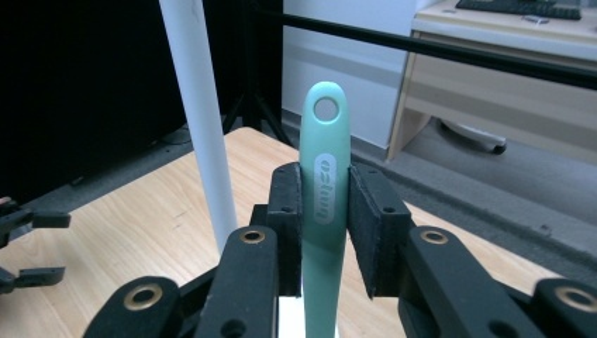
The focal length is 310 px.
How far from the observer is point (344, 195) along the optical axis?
0.352ft

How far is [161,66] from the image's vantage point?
147.7cm

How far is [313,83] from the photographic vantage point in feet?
5.57

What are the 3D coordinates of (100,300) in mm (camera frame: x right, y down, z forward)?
(-255, 170, 393)

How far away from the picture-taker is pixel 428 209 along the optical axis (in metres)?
1.38

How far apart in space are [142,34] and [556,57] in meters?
1.60

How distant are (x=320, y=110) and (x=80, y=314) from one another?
44.1 centimetres

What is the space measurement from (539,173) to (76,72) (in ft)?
7.23

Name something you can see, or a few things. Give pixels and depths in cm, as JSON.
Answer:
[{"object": "white pole", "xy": [199, 111], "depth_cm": 16.8}]

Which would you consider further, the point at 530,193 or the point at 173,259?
the point at 530,193

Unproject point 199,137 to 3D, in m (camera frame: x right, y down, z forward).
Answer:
(-0.057, -0.019, 0.178)

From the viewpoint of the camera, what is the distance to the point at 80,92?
124.4 cm

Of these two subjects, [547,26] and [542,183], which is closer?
[547,26]

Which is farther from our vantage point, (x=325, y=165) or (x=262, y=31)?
(x=262, y=31)

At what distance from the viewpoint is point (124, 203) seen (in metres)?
0.54

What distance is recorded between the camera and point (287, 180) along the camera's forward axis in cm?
9.3

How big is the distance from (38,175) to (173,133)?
73.0 centimetres

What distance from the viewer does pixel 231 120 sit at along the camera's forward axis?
1641mm
